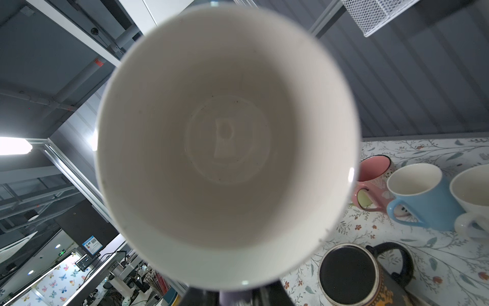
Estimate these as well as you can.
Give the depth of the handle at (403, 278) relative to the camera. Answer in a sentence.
The z-distance from the camera to the handle at (403, 278) is 301 millimeters.
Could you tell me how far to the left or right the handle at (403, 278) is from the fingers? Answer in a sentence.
The lateral offset of the handle at (403, 278) from the gripper fingertips is 297 millimeters right.
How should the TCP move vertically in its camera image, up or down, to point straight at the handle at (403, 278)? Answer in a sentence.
Per the wrist feed, pointing the jaws at the handle at (403, 278) needs a move down.
